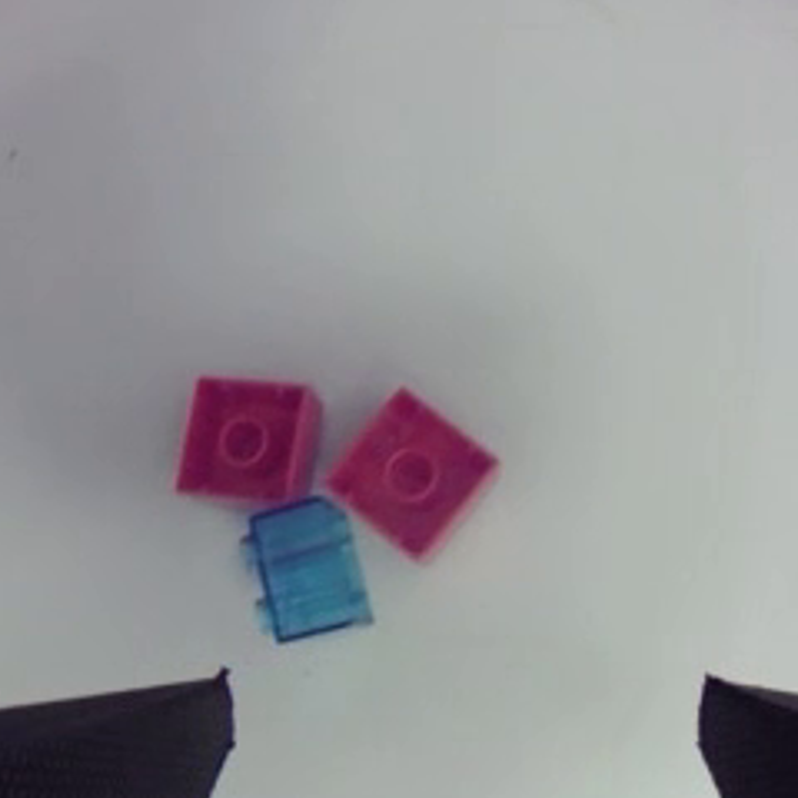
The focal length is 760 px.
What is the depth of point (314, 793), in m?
0.194
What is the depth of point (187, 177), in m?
0.224
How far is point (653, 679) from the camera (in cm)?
19.7
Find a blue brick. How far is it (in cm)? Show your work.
Pixel: (310, 570)
Endpoints: (292, 503), (320, 633)
Apparent size = sqrt((320 - 292)^2 + (633 - 503)^2) = 133 px
Actual size ≈ 3.2 cm
Distance from the camera = focal length * actual size / apparent size = 760 * 3.2 / 133 = 18.3 cm
